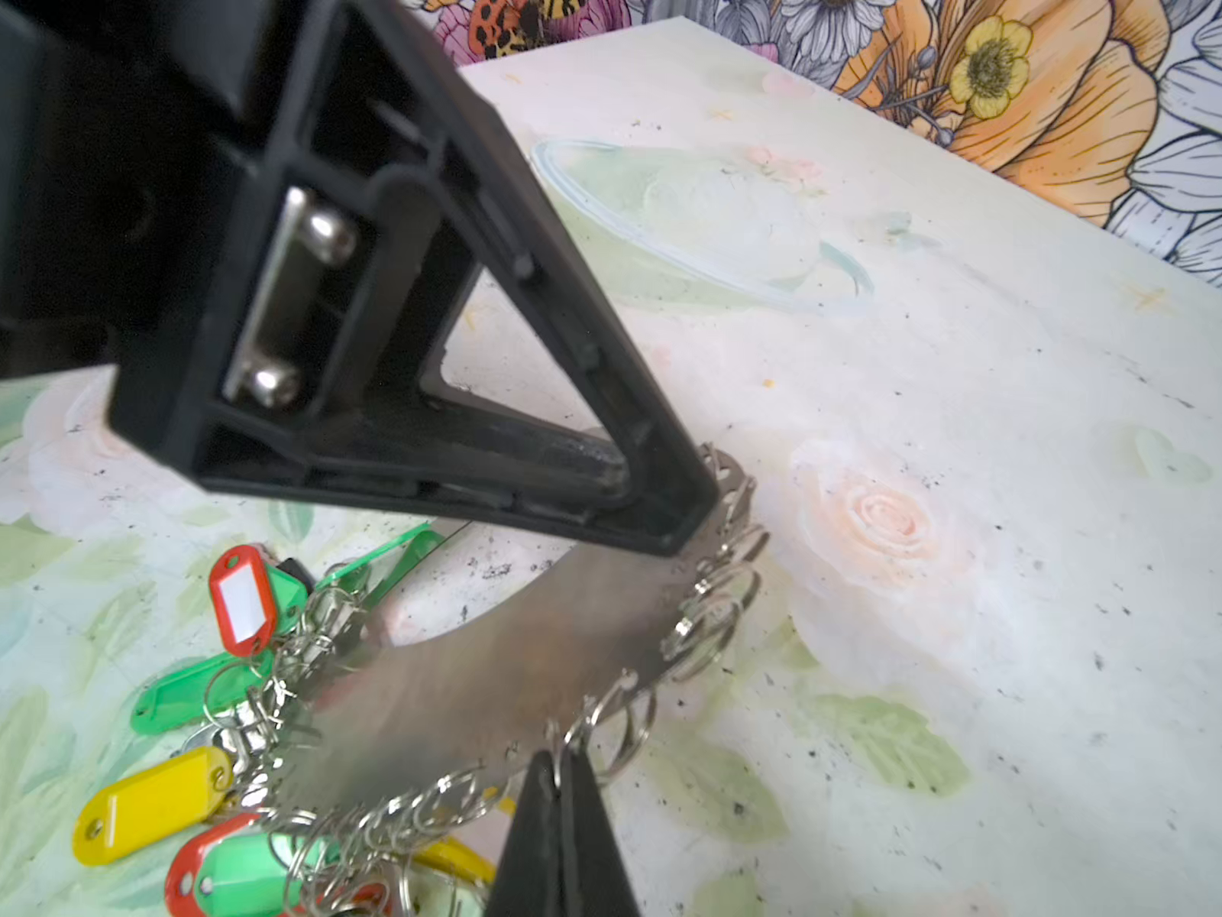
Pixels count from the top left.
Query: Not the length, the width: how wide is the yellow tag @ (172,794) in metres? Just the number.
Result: 0.022
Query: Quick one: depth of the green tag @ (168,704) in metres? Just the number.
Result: 0.185
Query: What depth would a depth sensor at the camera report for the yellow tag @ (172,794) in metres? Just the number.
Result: 0.170
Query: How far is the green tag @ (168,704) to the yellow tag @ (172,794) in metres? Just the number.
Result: 0.030
